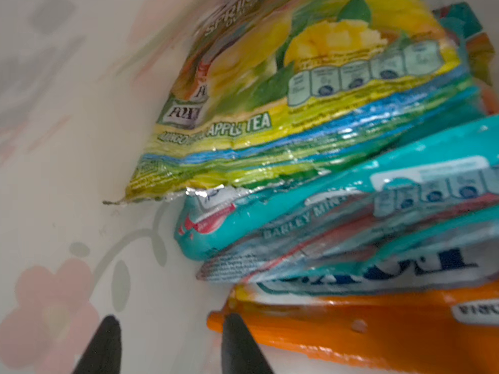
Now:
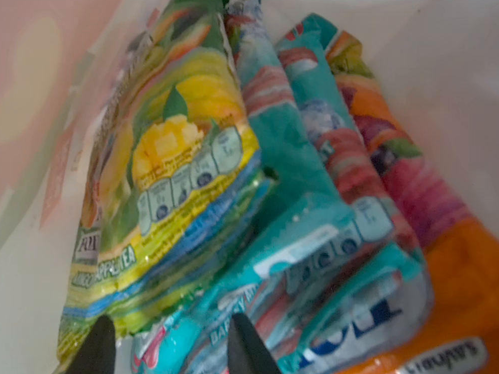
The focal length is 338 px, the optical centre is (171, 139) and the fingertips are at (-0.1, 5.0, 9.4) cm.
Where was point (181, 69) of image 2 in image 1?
out of view
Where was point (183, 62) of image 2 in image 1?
out of view
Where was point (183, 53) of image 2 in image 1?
out of view
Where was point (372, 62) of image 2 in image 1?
[498, 73]
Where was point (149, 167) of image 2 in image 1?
[314, 53]
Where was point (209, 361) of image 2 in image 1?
[258, 249]
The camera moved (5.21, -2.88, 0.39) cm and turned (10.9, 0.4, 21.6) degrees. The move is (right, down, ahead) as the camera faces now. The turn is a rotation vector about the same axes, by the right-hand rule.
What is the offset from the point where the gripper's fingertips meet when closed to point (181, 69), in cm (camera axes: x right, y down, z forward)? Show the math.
Same point in image 1: out of view, so can't triangulate
Estimated depth ≈ 12.0 cm
Right of the camera ≈ 0.4 cm
Down from the camera ≈ -2.3 cm
Offset = (right, down, depth) − fingertips = (0.4, -2.3, 12.0) − (-0.1, 5.0, 9.4) = (0.5, -7.3, 2.6) cm
Is that point where the fingertips would close? no
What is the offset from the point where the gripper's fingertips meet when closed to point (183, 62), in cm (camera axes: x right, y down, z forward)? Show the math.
Same point in image 1: out of view, so can't triangulate
Estimated depth ≈ 12.2 cm
Right of the camera ≈ 0.4 cm
Down from the camera ≈ -2.6 cm
Offset = (right, down, depth) − fingertips = (0.4, -2.6, 12.2) − (-0.1, 5.0, 9.4) = (0.5, -7.6, 2.8) cm
Is that point where the fingertips would close? no
